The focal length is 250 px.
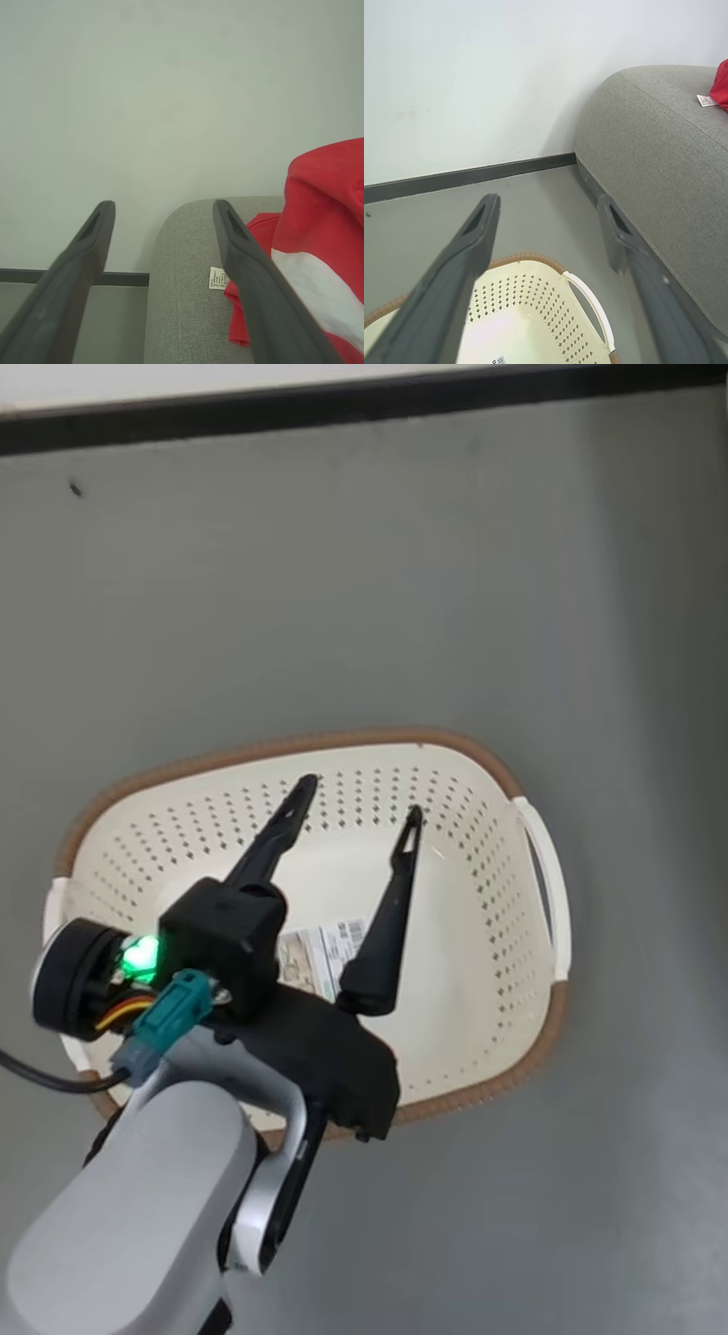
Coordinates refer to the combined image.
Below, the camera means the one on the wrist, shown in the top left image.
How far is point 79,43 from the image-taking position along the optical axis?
37.6 centimetres

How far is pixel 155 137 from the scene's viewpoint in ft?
1.47

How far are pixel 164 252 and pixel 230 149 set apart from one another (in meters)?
0.22

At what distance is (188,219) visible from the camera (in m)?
0.39

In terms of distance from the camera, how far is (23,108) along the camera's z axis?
0.42 metres

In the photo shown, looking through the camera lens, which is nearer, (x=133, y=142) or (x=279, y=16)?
(x=279, y=16)

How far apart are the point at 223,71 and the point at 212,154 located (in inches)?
5.44

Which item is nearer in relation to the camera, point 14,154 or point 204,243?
point 204,243

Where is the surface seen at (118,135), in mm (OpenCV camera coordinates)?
(-116, -84, 447)

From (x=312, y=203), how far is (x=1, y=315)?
27.84 inches

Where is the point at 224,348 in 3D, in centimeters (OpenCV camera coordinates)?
(3.7, 14.6, 20.4)

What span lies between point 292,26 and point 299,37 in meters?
0.02

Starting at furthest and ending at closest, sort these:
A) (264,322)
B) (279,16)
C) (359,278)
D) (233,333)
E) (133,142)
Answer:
(133,142)
(279,16)
(233,333)
(359,278)
(264,322)

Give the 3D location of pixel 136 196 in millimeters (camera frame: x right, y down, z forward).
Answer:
(-96, 30, 510)

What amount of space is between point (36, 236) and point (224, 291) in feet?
1.66

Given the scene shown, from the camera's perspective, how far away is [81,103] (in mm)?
420

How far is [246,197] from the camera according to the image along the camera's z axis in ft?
1.50

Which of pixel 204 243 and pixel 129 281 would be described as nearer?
pixel 204 243

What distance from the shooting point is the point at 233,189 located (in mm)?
500

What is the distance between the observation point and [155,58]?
0.39 metres

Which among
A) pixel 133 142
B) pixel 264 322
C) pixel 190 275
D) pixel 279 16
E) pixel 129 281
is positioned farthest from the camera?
pixel 129 281

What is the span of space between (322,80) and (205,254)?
0.33 metres

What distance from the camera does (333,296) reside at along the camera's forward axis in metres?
0.14
